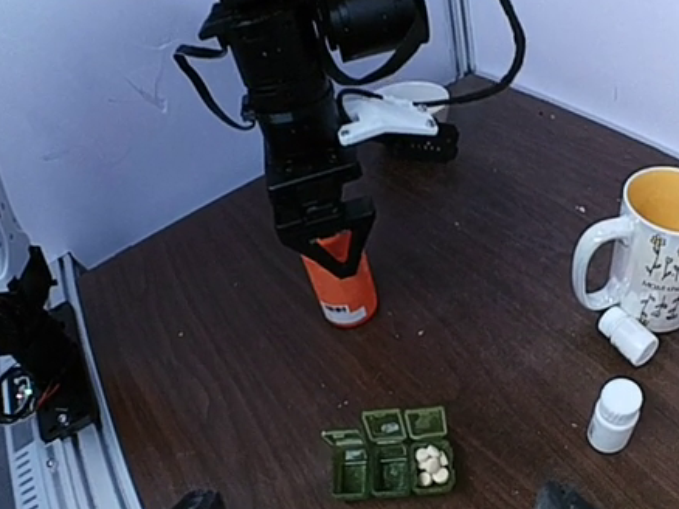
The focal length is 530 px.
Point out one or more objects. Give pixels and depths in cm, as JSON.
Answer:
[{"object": "pill box", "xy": [391, 452], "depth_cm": 37.2}]

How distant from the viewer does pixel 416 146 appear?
0.669 m

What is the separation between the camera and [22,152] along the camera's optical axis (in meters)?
0.588

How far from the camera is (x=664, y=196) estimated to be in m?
0.382

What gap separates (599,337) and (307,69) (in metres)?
0.324

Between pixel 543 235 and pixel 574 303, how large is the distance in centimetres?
9.8

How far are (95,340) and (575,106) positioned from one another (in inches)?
28.73

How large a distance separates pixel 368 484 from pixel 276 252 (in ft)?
1.012

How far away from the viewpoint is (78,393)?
0.481m

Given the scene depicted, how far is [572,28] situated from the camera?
2.115 feet

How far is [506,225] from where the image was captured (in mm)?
544

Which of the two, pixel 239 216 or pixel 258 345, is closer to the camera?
pixel 258 345

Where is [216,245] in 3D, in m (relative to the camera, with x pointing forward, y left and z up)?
(0.629, 0.150, 0.010)

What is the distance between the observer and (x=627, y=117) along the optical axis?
640mm

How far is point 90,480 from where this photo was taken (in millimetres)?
411

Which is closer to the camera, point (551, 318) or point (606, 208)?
point (551, 318)

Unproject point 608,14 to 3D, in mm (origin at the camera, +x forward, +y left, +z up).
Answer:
(579, -351, 315)

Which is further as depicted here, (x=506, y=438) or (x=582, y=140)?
(x=582, y=140)
